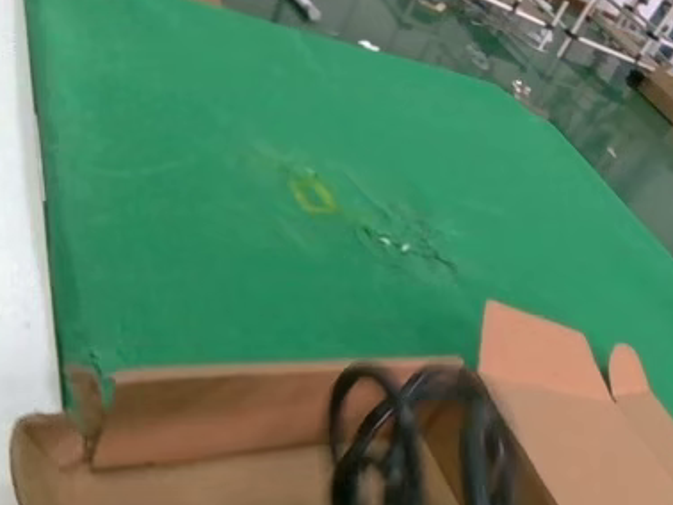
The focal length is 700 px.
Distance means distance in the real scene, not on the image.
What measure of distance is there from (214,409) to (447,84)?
2.003 ft

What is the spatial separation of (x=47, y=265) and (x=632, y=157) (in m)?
3.628

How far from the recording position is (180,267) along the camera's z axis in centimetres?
40.5

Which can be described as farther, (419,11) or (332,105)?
(419,11)

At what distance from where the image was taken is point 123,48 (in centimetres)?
57.3

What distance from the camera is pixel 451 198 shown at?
60.5 cm

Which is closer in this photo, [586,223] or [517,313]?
[517,313]

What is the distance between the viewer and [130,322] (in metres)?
0.361

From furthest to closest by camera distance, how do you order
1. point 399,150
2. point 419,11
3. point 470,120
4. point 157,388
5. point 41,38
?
1. point 419,11
2. point 470,120
3. point 399,150
4. point 41,38
5. point 157,388

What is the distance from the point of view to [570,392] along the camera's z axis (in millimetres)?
422

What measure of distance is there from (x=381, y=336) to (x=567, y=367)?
4.80 inches

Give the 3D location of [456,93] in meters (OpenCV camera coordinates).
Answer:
(0.139, -0.184, 0.805)

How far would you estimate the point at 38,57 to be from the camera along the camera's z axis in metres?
0.519

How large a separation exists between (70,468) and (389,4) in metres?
3.853

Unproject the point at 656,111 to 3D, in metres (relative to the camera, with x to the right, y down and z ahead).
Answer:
(2.095, -0.938, 4.395)

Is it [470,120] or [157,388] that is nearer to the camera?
[157,388]

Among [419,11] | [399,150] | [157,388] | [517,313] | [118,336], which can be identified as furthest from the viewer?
[419,11]

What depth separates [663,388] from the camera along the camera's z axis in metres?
0.514

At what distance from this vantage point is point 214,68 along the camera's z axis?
1.996ft

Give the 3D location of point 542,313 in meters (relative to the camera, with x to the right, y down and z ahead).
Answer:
(0.159, 0.047, 0.524)

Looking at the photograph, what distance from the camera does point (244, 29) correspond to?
694 millimetres

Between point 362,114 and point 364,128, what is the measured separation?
0.024m

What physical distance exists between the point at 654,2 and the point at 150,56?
528.8cm
